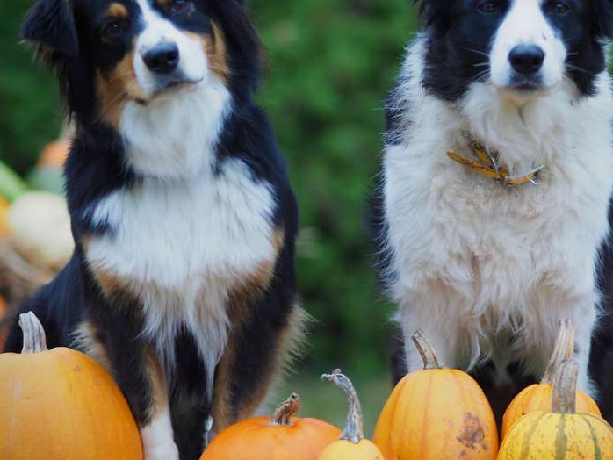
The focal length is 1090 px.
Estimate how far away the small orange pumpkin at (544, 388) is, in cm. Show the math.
Edge pixels: (500, 437), (601, 413)
True size ≈ 27.8 cm
Apparent size = √((601 − 500)² + (437 − 413)²) = 104 px
Distance = focal length × true size ÷ apparent size = 1090 × 27.8 ÷ 104 = 291.4 cm
